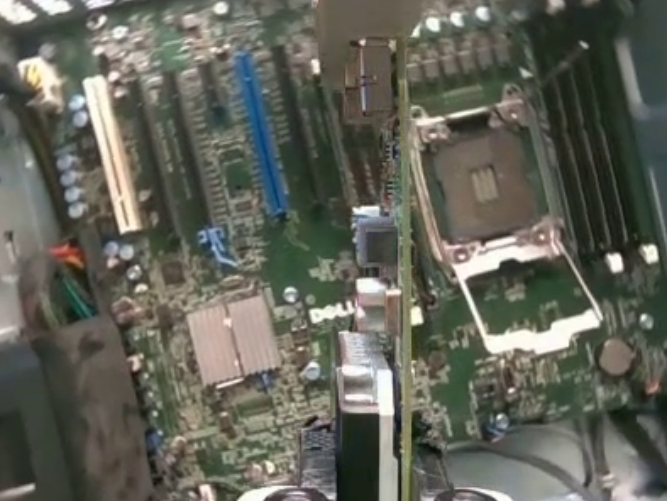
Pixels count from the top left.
> What's the real length of the CPU socket, longest dimension? In centimeters, please.
14.1 cm
> Please estimate how far the green motherboard located at (246, 195) lies from the CPU socket located at (491, 209). In centimeters, please.
13.9 cm
> Would the CPU socket make it through a 20 cm-wide passage? Yes or no?
yes
> I want to know how far the CPU socket is from the camera. In centimeters, please.
37.7 cm
> How far into the scene is the green motherboard, counting from the camera? In centimeters, please.
37.5 cm
